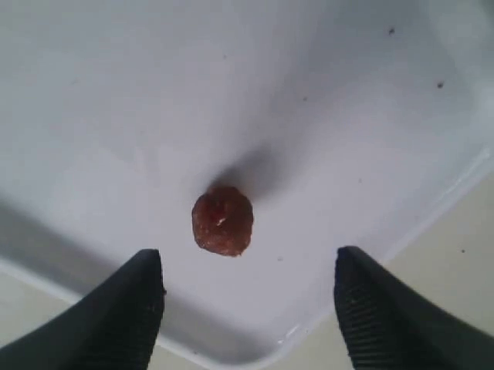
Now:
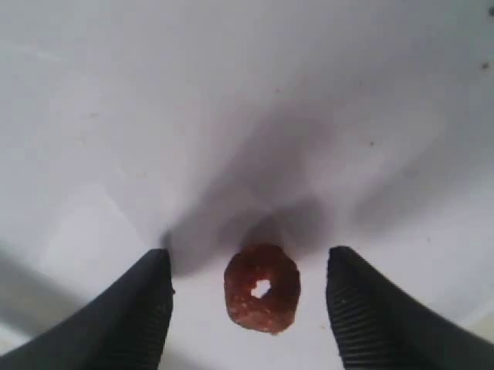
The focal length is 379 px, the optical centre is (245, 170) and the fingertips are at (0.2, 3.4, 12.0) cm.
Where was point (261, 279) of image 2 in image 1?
[220, 211]
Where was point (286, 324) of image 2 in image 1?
[243, 247]
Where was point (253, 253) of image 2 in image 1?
[214, 192]
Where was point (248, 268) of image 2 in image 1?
[210, 204]
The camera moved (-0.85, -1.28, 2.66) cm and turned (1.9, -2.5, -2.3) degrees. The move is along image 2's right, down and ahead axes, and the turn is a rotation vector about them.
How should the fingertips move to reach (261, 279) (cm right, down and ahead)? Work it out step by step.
Same point in image 1: (220, 211)
Lens distortion: small
Corrected for the turn = (220, 211) rotated by (-1.9, 2.5, 2.3) degrees = (235, 223)
Parallax in y = 223 - 279 = -56 px
Pixels from centre = 223 - 170 = 53 px
Depth = (focal length * move down - pixels from centre * move ahead) / parallax = (379 * (-1.28) - 53 * 2.66) / (-56) = (-485.12 - 140.98) / (-56) = -626.1 / (-56) = 11.2 cm
Right of the camera = (x - centre x) * depth / focal length = (261 - 245) * 11.2 / 379 = 0.5 cm
Down from the camera = (y - centre y) * depth / focal length = (279 - 170) * 11.2 / 379 = 3.2 cm
From the fingertips = (right, down, depth) - fingertips = (0.5, 3.2, 11.2) - (0.2, 3.4, 12.0) = (0.3, -0.2, -0.8) cm
Would closing now pinch that exact spot? yes
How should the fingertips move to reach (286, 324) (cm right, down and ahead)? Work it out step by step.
Same point in image 1: (243, 247)
Lens distortion: small
Corrected for the turn = (243, 247) rotated by (-1.9, 2.5, 2.3) degrees = (256, 260)
Parallax in y = 260 - 324 = -64 px
Pixels from centre = 260 - 170 = 90 px
Depth = (focal length * move down - pixels from centre * move ahead) / parallax = (379 * (-1.28) - 90 * 2.66) / (-64) = (-485.12 - 239.4) / (-64) = -724.52 / (-64) = 11.3 cm
Right of the camera = (x - centre x) * depth / focal length = (286 - 245) * 11.3 / 379 = 1.2 cm
Down from the camera = (y - centre y) * depth / focal length = (324 - 170) * 11.3 / 379 = 4.6 cm
From the fingertips = (right, down, depth) - fingertips = (1.2, 4.6, 11.3) - (0.2, 3.4, 12.0) = (1.0, 1.2, -0.7) cm
Would closing now pinch that exact spot? yes
